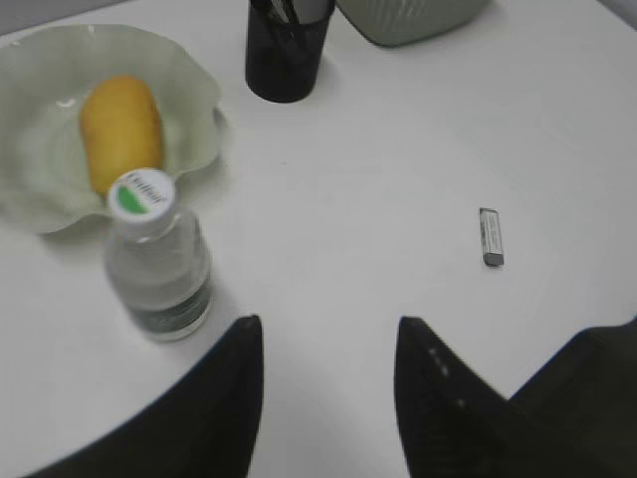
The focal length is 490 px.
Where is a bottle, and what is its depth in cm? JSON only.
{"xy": [157, 256], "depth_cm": 27.0}
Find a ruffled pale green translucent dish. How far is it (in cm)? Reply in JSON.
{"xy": [52, 69], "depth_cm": 45.0}
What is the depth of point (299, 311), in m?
0.402
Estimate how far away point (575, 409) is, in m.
0.393
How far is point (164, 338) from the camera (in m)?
0.361
